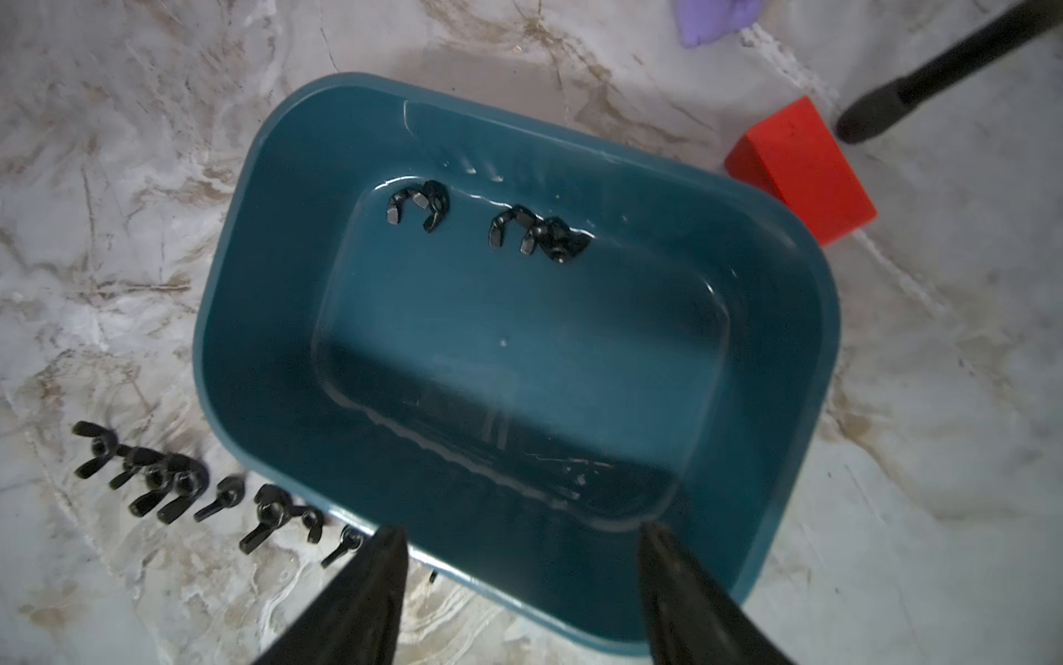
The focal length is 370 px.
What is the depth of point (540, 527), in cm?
18.6
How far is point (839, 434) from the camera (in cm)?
17.9
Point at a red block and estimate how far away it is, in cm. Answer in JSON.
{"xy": [788, 158], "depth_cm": 16.0}
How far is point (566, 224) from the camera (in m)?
0.199
